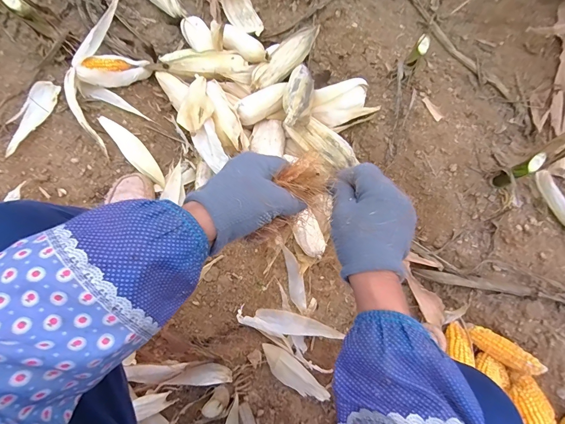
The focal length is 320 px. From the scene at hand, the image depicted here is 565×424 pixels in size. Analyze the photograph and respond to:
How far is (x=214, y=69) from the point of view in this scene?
0.787m

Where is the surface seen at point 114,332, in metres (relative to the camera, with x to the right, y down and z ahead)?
(-0.112, 0.080, 0.214)

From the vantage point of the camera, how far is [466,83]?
2.904ft

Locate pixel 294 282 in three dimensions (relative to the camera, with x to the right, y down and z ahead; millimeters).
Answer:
(26, 157, 716)

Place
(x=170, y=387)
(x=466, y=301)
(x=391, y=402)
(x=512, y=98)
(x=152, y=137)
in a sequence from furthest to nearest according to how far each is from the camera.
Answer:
(x=512, y=98) → (x=152, y=137) → (x=466, y=301) → (x=170, y=387) → (x=391, y=402)

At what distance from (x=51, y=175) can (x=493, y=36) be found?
3.907 feet

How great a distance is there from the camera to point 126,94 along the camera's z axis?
78.5 cm

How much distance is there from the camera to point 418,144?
73.7 cm

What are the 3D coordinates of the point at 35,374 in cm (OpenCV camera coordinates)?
(-15.0, 9.8, 19.5)

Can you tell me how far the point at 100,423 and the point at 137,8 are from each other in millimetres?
1008

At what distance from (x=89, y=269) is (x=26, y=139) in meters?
0.715

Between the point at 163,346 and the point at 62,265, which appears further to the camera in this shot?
the point at 163,346

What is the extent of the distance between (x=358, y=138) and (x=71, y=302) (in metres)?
0.694

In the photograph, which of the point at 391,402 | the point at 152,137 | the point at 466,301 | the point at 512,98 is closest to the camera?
the point at 391,402

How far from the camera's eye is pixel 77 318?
0.206 meters

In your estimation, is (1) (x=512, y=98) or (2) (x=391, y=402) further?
(1) (x=512, y=98)

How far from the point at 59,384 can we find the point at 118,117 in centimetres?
69.2

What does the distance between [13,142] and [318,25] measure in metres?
0.766

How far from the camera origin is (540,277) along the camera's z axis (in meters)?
0.660

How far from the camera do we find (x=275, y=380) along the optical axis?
0.624 meters

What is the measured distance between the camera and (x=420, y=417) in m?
0.217

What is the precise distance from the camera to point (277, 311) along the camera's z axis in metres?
0.679
